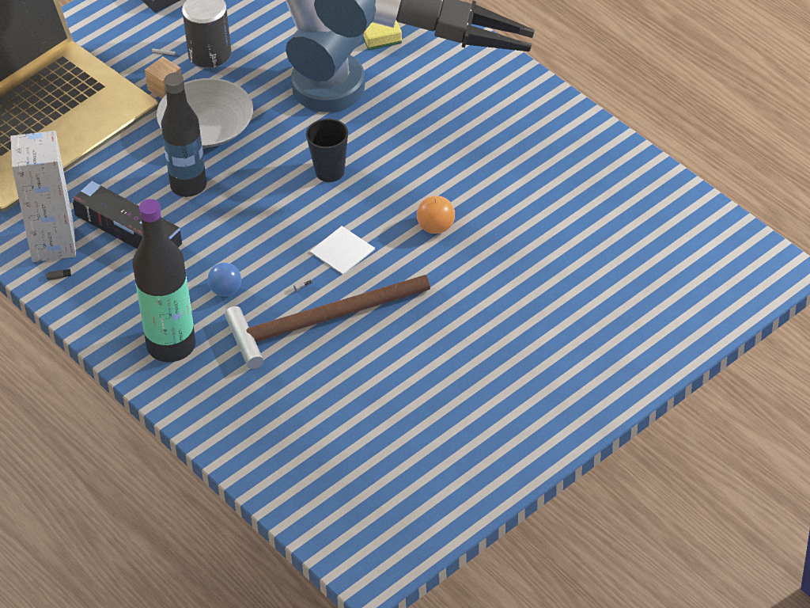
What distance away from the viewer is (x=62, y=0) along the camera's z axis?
535.0cm

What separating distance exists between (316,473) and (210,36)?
0.90m

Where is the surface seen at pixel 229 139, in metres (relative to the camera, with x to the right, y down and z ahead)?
(-0.286, -0.268, 3.998)

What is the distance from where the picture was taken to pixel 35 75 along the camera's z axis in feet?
13.60

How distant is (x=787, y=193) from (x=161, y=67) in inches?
56.07

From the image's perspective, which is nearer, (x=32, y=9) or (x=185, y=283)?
(x=185, y=283)

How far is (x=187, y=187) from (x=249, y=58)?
337mm

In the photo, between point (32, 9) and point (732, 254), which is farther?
point (32, 9)

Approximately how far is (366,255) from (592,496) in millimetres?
794

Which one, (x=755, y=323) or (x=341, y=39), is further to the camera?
(x=341, y=39)

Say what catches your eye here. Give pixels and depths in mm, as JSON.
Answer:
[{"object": "ball", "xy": [224, 279], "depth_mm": 3773}, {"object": "hammer", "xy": [313, 316], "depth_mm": 3747}]

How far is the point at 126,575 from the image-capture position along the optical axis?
4318mm

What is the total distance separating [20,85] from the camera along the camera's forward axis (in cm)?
412.8

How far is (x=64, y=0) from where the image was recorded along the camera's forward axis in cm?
535.0

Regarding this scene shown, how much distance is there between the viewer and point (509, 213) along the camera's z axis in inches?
153.95

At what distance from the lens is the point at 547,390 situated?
12.017ft

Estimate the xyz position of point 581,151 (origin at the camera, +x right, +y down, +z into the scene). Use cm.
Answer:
(28.9, -24.9, 399.8)

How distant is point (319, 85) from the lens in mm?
4066
